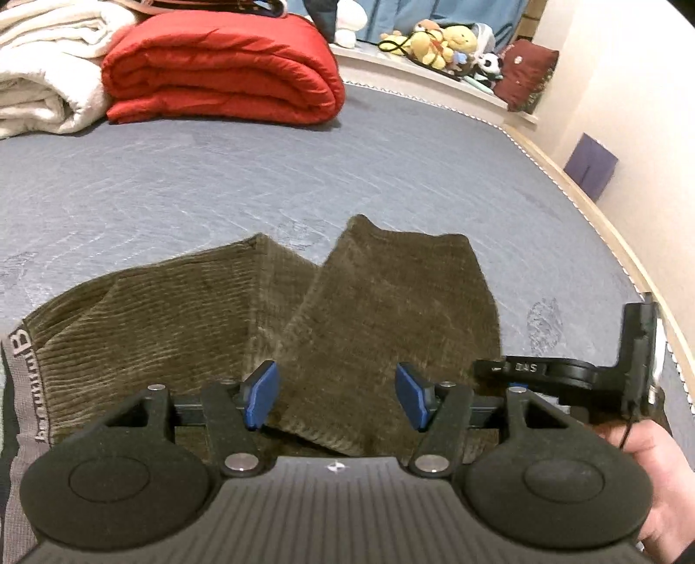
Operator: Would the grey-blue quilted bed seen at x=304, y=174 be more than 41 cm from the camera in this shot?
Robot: yes
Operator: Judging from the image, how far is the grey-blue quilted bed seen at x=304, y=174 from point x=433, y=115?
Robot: 75.9 cm
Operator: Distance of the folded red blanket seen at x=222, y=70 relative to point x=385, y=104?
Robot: 61.9 cm
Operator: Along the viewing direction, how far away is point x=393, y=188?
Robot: 58.2 cm
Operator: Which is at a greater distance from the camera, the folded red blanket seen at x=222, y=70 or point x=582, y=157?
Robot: point x=582, y=157
